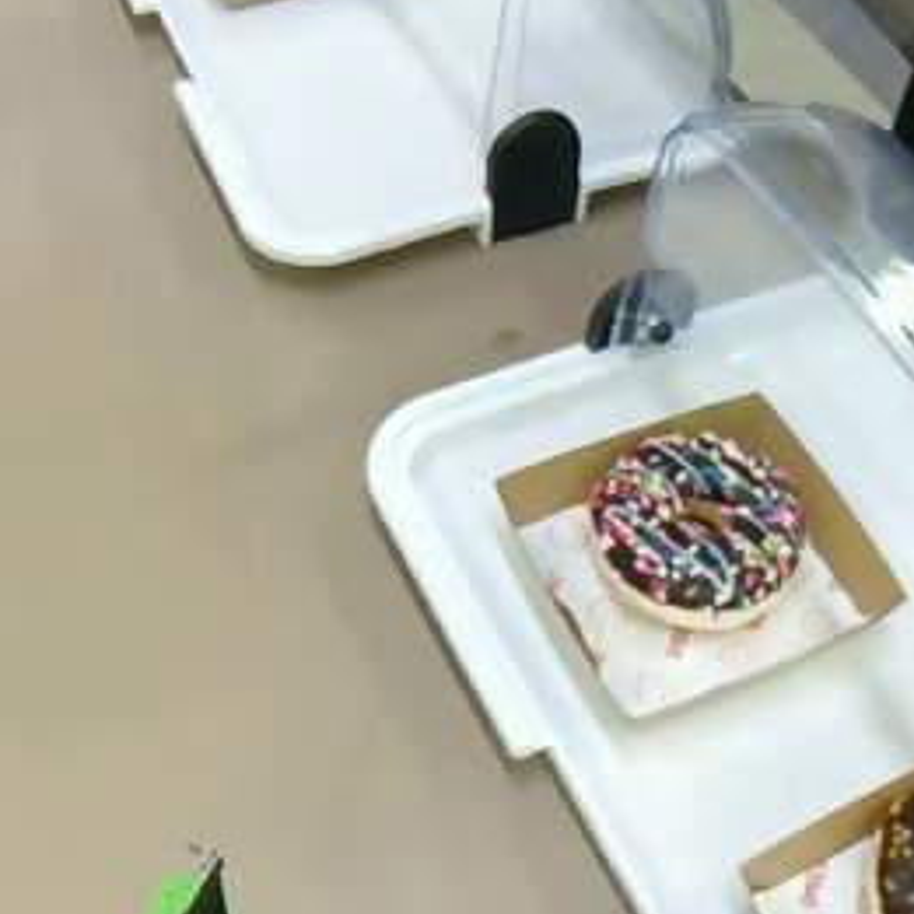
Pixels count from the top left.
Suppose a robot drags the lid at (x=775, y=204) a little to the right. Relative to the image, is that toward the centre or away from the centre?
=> away from the centre
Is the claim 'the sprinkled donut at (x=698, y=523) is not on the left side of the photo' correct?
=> yes
